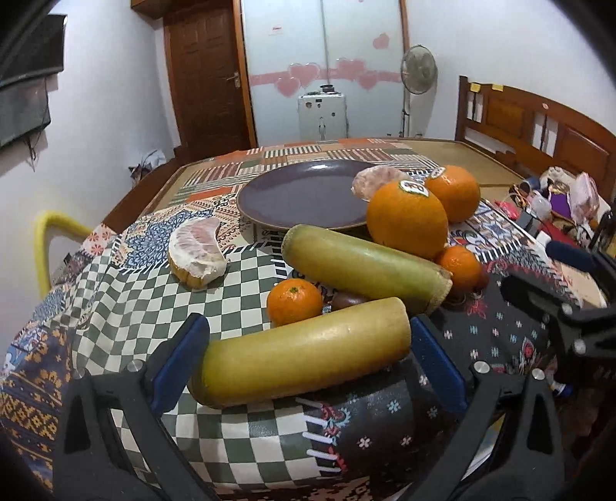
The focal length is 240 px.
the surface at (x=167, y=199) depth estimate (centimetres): 83.8
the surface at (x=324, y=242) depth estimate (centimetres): 15.3
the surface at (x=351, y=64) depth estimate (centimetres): 161.7
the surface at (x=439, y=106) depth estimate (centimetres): 147.5
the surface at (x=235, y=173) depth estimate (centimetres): 95.5
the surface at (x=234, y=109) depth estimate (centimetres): 220.8
